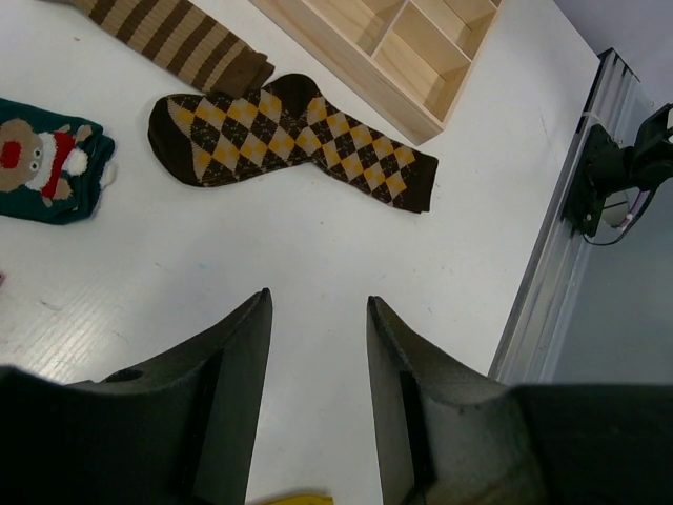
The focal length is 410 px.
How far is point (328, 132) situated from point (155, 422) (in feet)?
1.359

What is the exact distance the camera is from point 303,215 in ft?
1.390

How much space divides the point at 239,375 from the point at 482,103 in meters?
0.581

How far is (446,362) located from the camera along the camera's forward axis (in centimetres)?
8.8

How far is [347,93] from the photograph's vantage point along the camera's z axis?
47.2cm

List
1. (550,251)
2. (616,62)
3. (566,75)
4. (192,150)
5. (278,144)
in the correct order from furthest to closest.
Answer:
(616,62) → (566,75) → (550,251) → (278,144) → (192,150)

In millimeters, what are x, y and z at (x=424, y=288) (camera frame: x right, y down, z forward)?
(104, 39, 481)

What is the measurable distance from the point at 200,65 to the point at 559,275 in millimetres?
539

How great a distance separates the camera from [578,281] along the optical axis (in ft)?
1.999

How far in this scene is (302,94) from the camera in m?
0.426

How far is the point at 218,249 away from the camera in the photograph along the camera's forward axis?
379mm

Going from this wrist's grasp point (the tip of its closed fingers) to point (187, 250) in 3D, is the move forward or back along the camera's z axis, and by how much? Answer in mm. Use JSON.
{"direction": "forward", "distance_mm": 218}

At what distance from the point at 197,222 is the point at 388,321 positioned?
0.299 m

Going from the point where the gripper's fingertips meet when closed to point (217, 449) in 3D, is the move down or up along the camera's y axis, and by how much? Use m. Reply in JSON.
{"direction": "down", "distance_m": 0.021}

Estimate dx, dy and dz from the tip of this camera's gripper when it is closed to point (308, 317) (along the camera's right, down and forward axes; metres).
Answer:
(-0.020, 0.044, 0.261)

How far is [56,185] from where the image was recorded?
314 mm

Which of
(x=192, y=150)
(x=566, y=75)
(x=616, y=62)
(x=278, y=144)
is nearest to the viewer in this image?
(x=192, y=150)

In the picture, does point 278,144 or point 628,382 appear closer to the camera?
point 278,144

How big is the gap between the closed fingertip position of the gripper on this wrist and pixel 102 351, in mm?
259

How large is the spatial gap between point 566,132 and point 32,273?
2.395ft

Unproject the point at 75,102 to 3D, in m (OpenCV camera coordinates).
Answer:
(-0.218, -0.128, 0.342)

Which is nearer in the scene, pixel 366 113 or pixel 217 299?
pixel 217 299

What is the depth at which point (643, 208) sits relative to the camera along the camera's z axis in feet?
2.096

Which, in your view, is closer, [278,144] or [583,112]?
[278,144]

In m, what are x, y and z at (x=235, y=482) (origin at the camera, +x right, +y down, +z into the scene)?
(-0.024, 0.055, 0.098)

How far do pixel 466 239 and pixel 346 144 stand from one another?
198mm

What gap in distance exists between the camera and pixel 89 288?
32.8cm
